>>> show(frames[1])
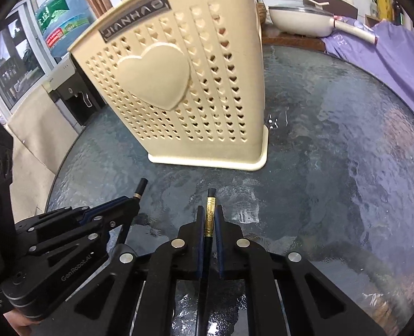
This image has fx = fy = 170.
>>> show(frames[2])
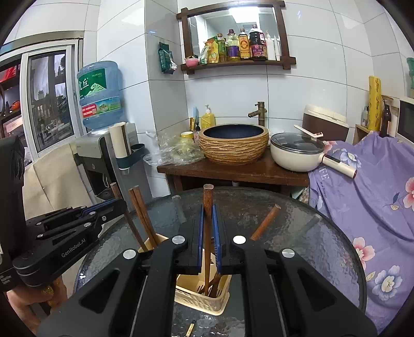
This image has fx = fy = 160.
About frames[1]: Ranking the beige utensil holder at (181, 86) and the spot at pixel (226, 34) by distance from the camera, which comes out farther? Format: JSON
{"value": "beige utensil holder at (181, 86)"}

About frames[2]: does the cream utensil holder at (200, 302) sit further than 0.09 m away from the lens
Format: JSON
{"value": true}

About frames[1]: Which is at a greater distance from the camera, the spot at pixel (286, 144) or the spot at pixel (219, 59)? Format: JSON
{"value": "spot at pixel (286, 144)"}

